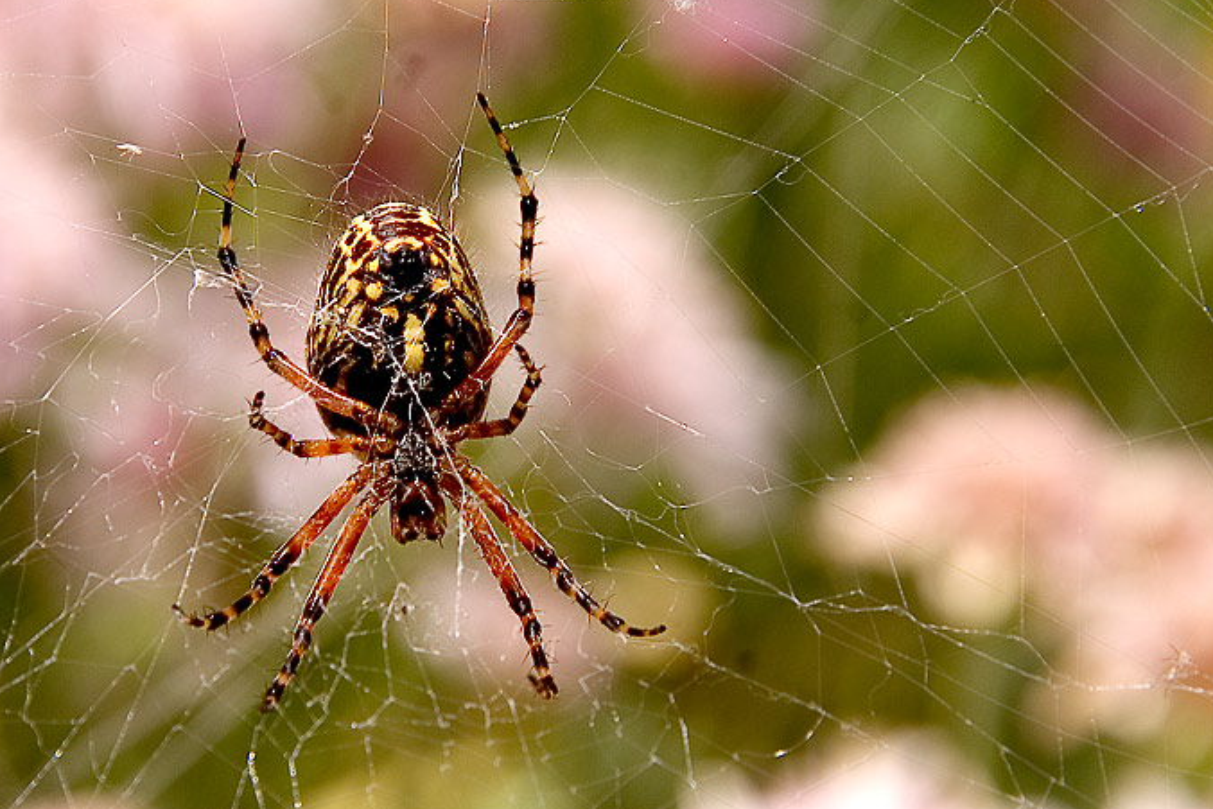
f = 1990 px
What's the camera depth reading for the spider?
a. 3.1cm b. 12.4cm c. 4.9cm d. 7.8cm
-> b.
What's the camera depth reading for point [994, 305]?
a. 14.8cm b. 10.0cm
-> a.
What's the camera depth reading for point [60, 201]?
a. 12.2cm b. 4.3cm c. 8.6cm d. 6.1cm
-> a.
